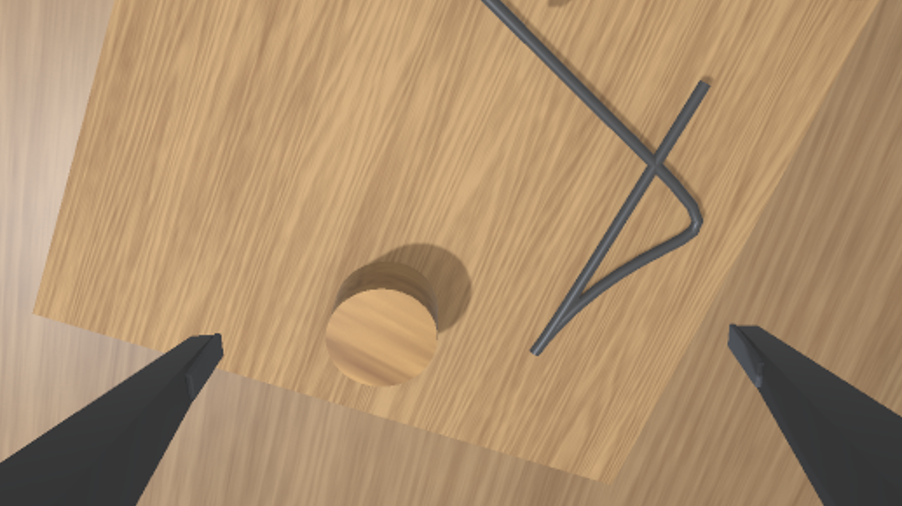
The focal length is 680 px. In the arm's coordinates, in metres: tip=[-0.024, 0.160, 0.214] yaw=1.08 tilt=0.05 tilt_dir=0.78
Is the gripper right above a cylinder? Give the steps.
Cylinder: at (382, 325)
Going straight down, the gripper lands at: (458, 145)
Error right in the image ≈ -0.031 m
Error up in the image ≈ -0.064 m
Image right, in the arm's axes = (cos(yaw), sin(yaw)) = (cos(1.08), sin(1.08)) = (0.471, 0.882)
Image up, in the arm's axes = (-sin(yaw), cos(yaw)) = (-0.882, 0.471)
Move = error right * image right + error up * image up = -0.031 * (0.471, 0.882) + (-0.064) * (-0.882, 0.471) = (0.042, -0.057) m
New position = tip + move = (-0.024, 0.160) + (0.042, -0.057) = (0.018, 0.103) m
Length of the move = sqrt(0.042^2 + (-0.057)^2) = 0.071 m
Lined up (within 0.02 m)? 0.071 >= 0.02, so no
